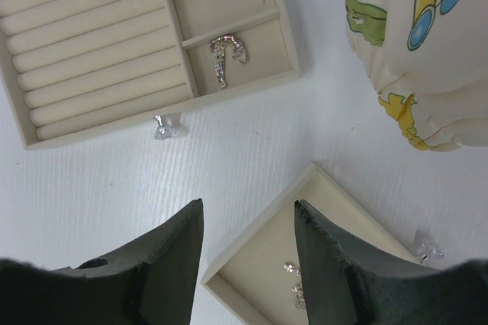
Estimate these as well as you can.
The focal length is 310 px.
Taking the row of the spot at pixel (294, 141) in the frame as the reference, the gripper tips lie below it.
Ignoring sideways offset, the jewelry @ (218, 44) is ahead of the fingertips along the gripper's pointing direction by 6 in.
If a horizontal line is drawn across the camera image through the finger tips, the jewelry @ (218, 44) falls above it.
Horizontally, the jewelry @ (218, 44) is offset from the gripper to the left.
